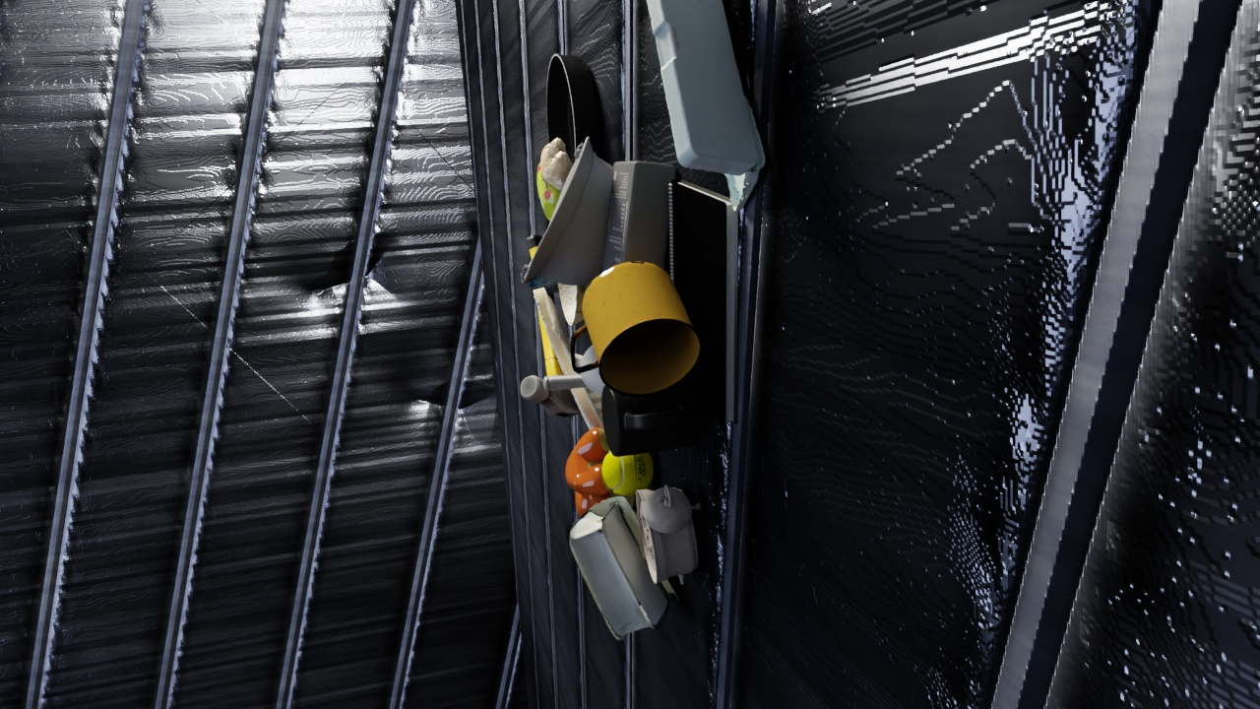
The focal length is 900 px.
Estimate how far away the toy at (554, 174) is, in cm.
123.4
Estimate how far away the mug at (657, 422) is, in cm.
95.1
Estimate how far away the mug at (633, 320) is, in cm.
87.9
